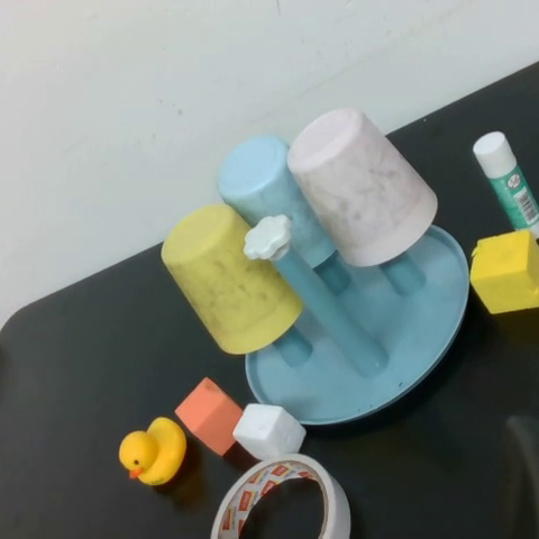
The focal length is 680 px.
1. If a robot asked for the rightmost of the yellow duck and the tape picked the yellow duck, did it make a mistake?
yes
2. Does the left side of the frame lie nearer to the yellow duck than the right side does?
yes
